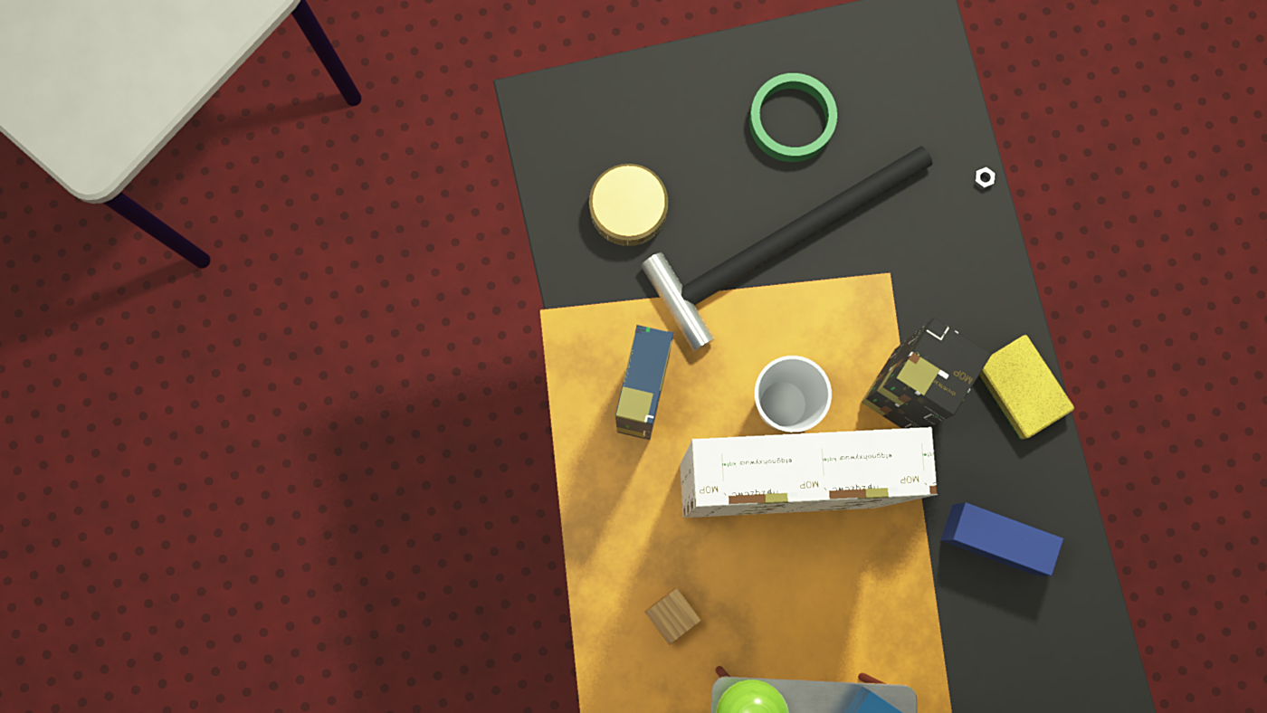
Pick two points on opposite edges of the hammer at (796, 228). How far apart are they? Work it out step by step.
Actual span ≈ 33.3 cm
Opposite edges: (667, 308), (926, 149)
Span in pixels = √((926 - 667)² + (308 - 149)²) = 304 px
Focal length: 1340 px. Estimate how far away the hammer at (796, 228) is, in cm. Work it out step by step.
Distance = focal length × actual span / span in pixels = 1340 × 33.3 / 304 = 146.8 cm
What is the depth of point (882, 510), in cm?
142.6
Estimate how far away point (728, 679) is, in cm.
121.9
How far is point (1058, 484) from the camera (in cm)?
143.1
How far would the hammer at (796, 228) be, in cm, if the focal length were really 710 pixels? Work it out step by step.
Distance = focal length × actual span / span in pixels = 710 × 33.3 / 304 = 77.8 cm
